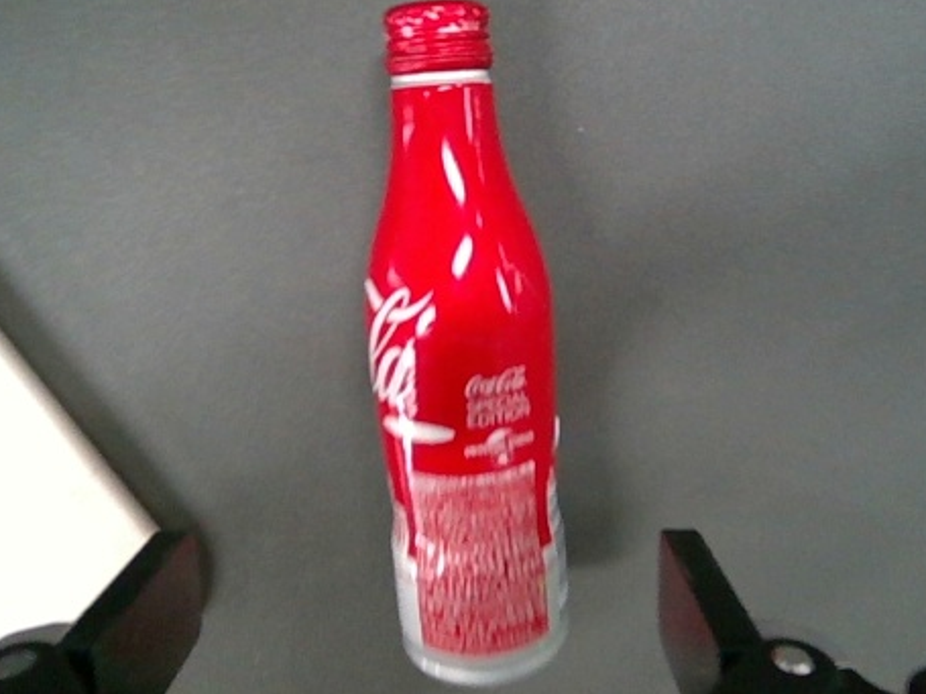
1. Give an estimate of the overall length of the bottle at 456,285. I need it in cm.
18.6
